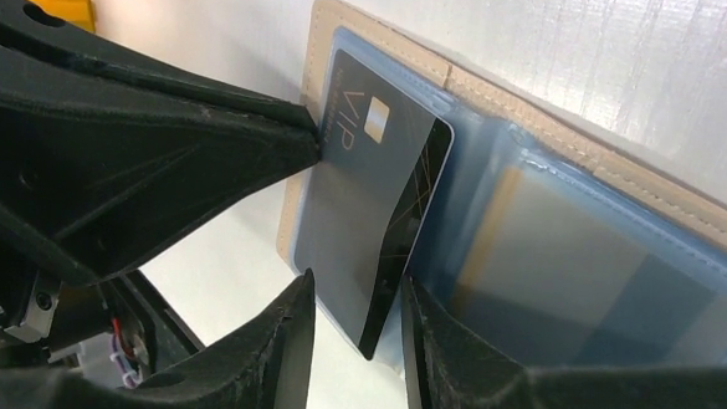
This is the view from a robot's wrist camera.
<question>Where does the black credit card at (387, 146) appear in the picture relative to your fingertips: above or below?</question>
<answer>above</answer>
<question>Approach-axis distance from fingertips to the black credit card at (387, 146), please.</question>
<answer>~24 millimetres</answer>
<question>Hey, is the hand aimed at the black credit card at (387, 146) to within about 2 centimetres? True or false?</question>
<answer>false</answer>
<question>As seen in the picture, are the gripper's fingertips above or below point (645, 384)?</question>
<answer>above</answer>
